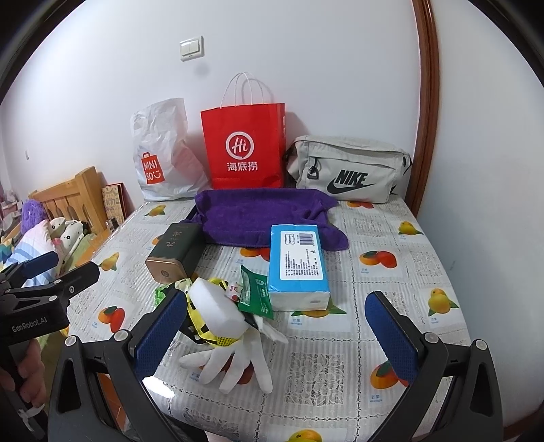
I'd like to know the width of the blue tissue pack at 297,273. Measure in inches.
Approximately 3 in
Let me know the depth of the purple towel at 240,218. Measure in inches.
Approximately 21 in
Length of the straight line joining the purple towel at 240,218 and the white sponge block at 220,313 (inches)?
Approximately 13 in
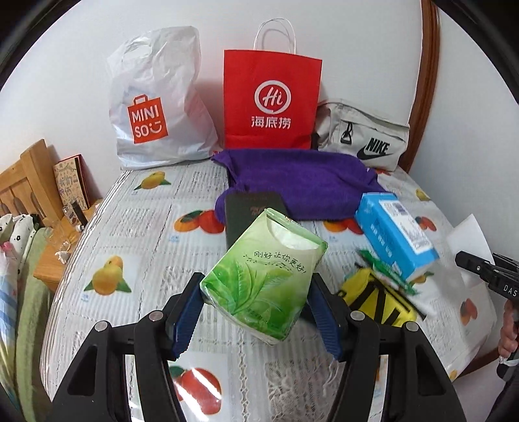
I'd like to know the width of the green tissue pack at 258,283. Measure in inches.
Approximately 2 in
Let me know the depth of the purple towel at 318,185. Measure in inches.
Approximately 16 in
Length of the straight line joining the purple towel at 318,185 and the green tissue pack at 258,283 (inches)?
Approximately 14 in
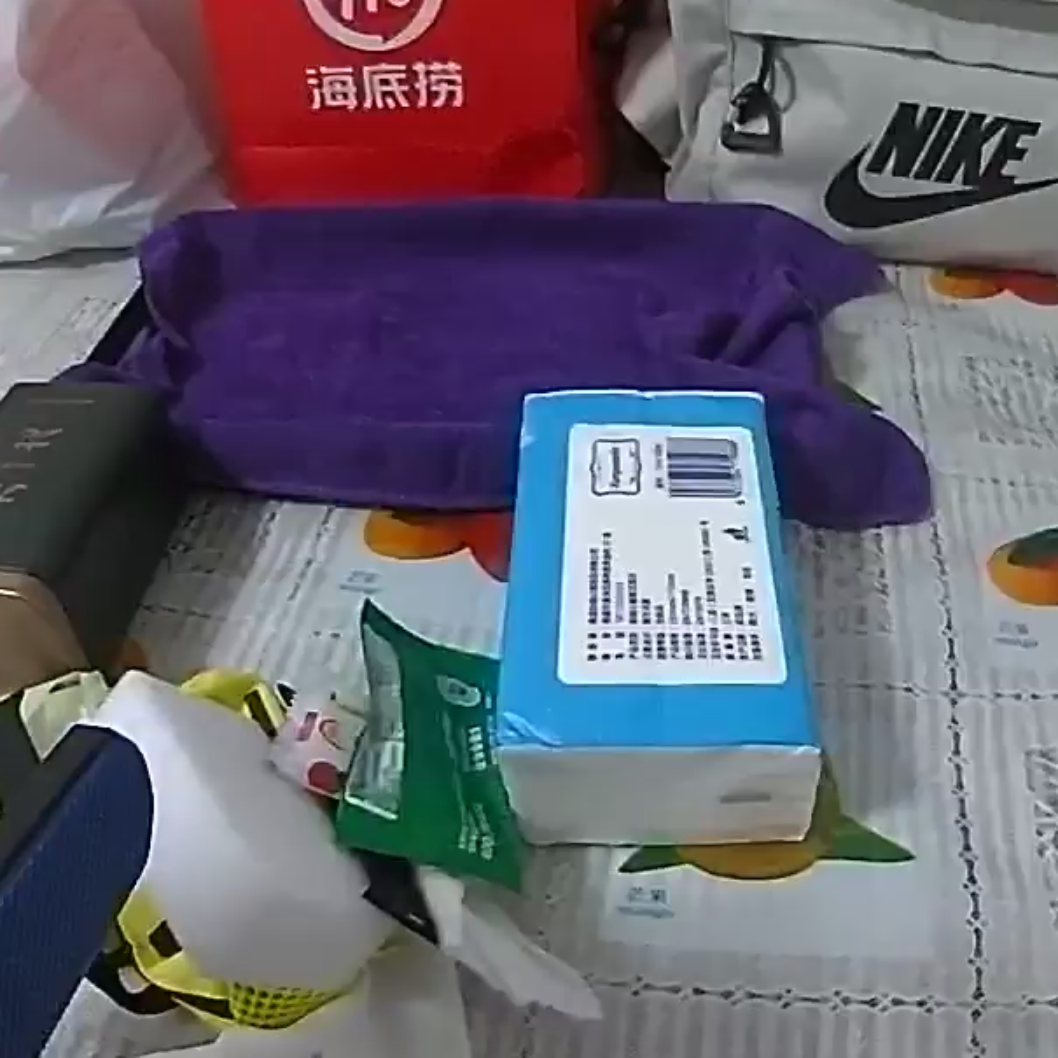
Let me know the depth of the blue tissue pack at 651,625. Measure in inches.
Approximately 12 in
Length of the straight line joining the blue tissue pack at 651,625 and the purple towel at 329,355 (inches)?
Approximately 11 in
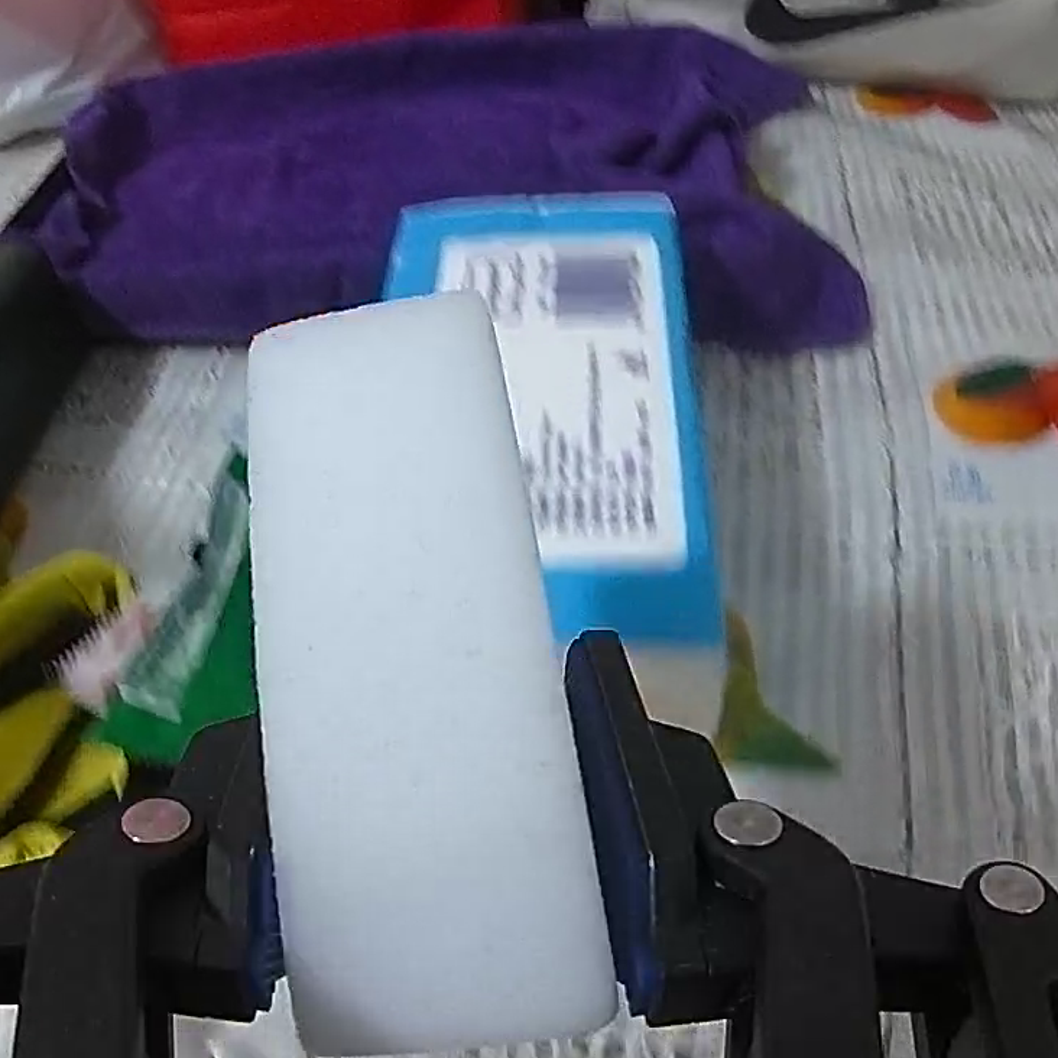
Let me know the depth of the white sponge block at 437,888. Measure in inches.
Approximately 3 in
